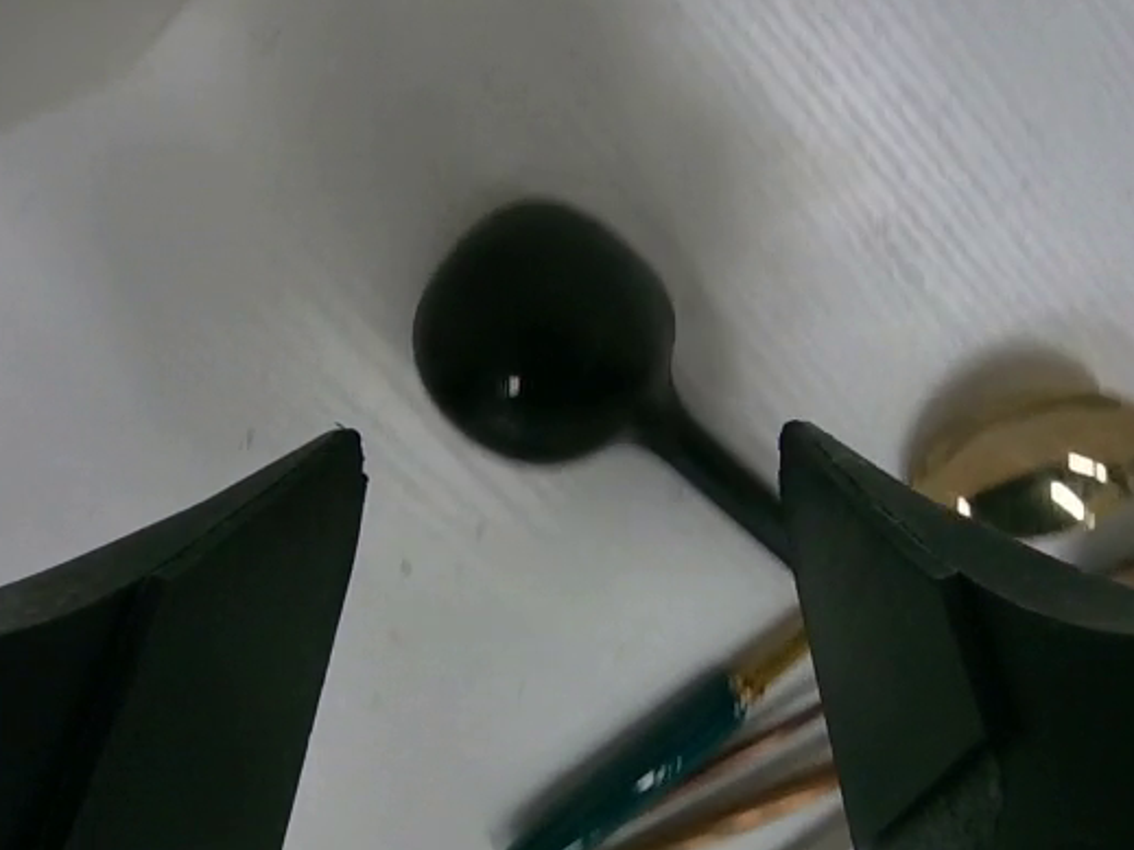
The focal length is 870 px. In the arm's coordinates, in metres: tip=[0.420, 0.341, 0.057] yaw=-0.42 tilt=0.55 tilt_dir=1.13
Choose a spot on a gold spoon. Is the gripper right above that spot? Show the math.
Gold spoon: at (1049, 459)
Going straight down, the gripper lands at: (570, 445)
Offset right in the picture ≈ 0.088 m
Offset up in the picture ≈ -0.008 m
Picture right, in the arm's axes = (cos(yaw), sin(yaw)) = (cos(-0.42), sin(-0.42)) = (0.913, -0.408)
Picture up, in the arm's axes = (-sin(yaw), cos(yaw)) = (0.408, 0.913)
Move = offset right × picture right + offset up × picture up = 0.088 × (0.913, -0.408) + (-0.008) × (0.408, 0.913) = (0.077, -0.043) m
Target = tip + move = (0.420, 0.341) + (0.077, -0.043) = (0.497, 0.298) m
Distance to move = √(0.077² + (-0.043)²) = 0.088 m
Lined up (within 0.02 m)? 0.088 ≥ 0.02, so no
